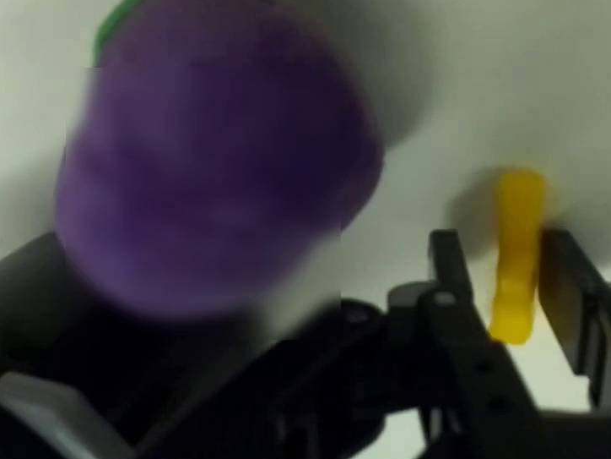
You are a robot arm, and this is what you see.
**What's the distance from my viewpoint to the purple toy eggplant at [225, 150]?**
12.0 cm

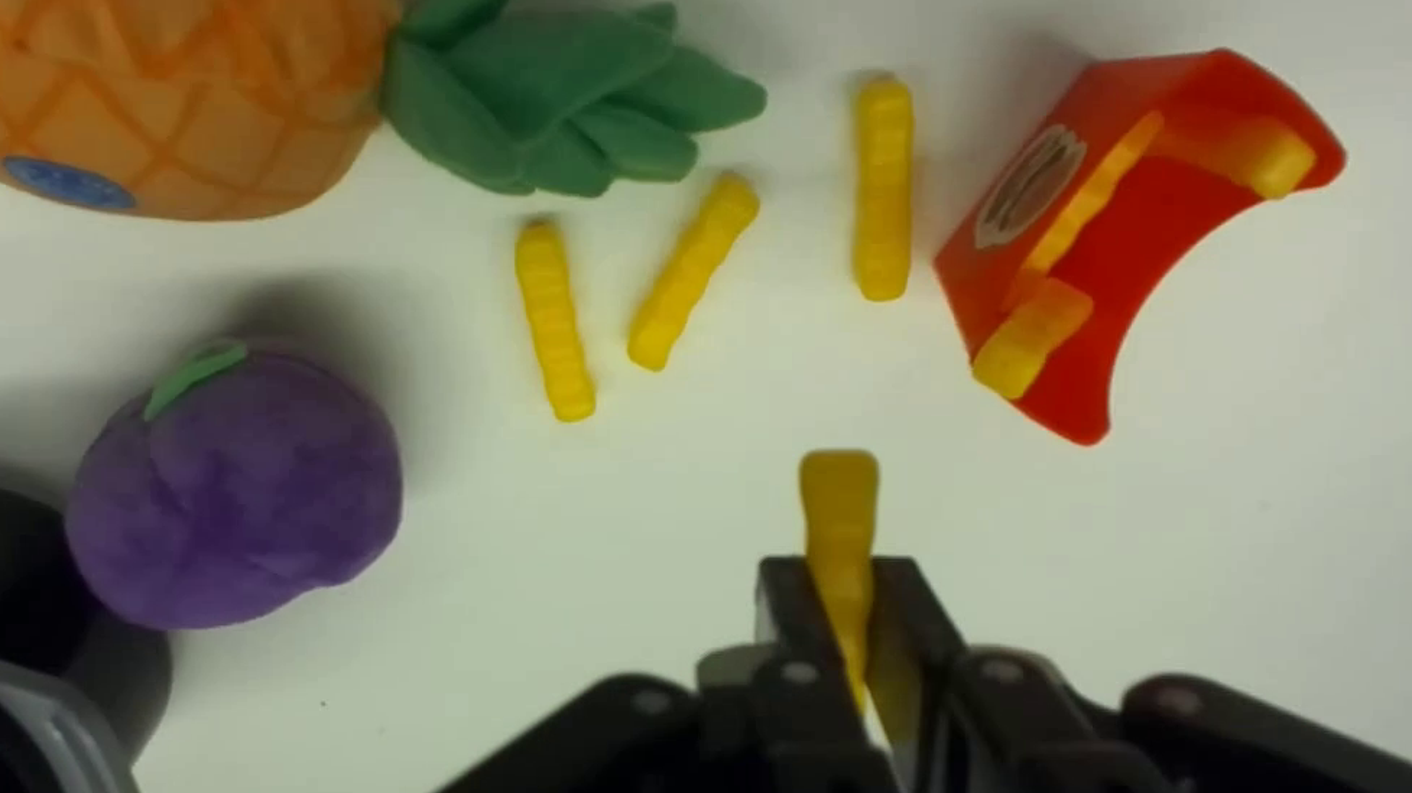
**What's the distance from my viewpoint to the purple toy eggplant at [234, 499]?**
24.9 cm

